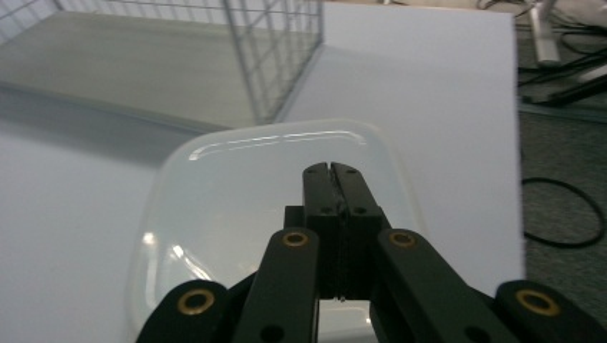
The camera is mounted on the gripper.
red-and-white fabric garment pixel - Red-and-white fabric garment not visible.
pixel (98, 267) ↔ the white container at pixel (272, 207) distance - 12.2 cm.
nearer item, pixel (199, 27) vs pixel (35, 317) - Pixel (35, 317).
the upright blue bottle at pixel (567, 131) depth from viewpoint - Upright blue bottle not visible.
